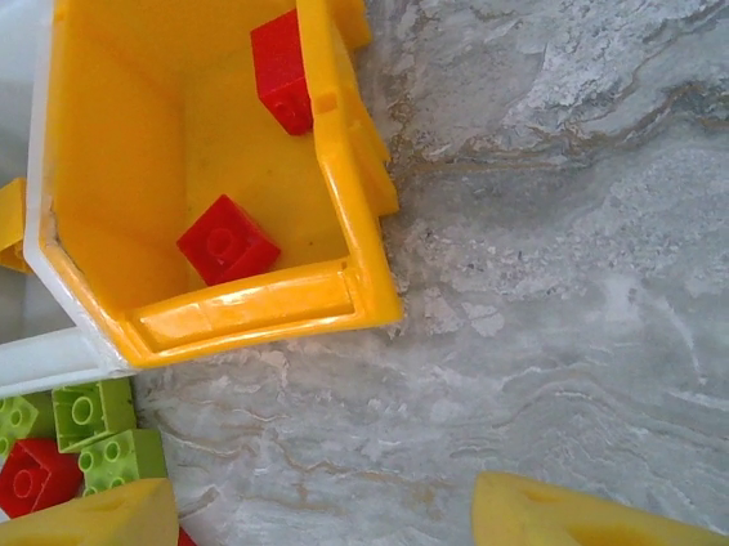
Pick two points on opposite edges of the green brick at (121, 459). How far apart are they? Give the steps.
True span ≈ 3.6 cm
Endpoints: (82, 469), (162, 450)
Apparent span = √((162 − 82)² + (469 − 450)²) = 82 px
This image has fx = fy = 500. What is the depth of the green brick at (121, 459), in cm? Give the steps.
Distance = focal length × true span / apparent span = 500 × 3.6 / 82 = 22.0 cm
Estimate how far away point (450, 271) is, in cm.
20.3
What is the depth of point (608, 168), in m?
0.186
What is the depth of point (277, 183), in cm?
24.2
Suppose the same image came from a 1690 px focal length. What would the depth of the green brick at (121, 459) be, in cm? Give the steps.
Distance = focal length × true span / apparent span = 1690 × 3.6 / 82 = 74.2 cm
